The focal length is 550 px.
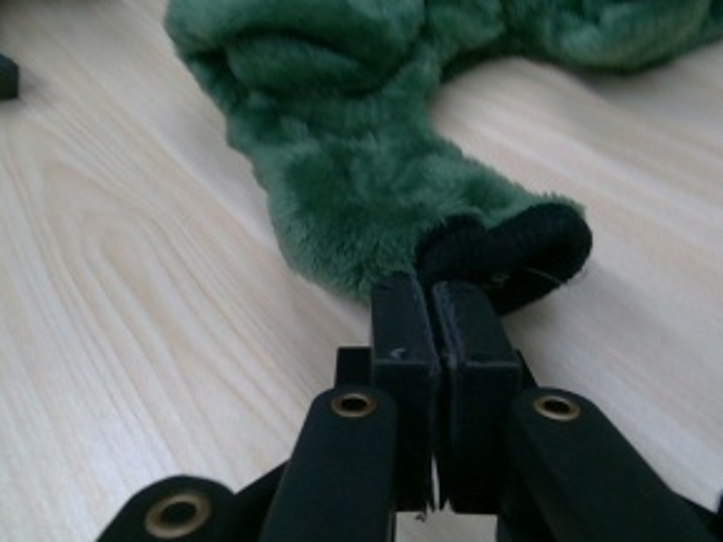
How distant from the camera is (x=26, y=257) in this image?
187 millimetres

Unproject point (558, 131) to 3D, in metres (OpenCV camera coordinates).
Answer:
(0.065, -0.046, 0.179)

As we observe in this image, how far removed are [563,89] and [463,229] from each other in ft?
0.355

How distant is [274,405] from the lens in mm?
143

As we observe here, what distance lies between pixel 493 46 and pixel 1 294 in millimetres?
189

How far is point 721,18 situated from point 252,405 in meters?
0.200

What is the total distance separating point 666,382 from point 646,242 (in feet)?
0.136

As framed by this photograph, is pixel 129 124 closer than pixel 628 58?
No

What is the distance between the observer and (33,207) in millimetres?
201

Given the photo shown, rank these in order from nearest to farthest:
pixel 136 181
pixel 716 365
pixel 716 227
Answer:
pixel 716 365, pixel 716 227, pixel 136 181

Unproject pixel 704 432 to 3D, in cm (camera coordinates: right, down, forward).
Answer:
(7.8, 3.7, 12.2)

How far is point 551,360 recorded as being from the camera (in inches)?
5.40

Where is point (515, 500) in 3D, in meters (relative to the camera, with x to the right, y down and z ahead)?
(0.020, 0.029, 0.069)

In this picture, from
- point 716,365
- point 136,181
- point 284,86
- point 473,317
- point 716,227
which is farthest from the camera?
point 136,181

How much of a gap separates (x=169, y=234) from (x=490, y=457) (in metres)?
0.140

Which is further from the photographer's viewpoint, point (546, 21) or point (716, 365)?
point (546, 21)

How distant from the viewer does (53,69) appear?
0.252m

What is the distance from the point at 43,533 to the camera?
0.134 meters

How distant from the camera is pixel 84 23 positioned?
270 millimetres

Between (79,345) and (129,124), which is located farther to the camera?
(129,124)

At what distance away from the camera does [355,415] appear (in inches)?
2.65

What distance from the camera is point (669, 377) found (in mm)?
130

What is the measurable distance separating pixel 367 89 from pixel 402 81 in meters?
0.012
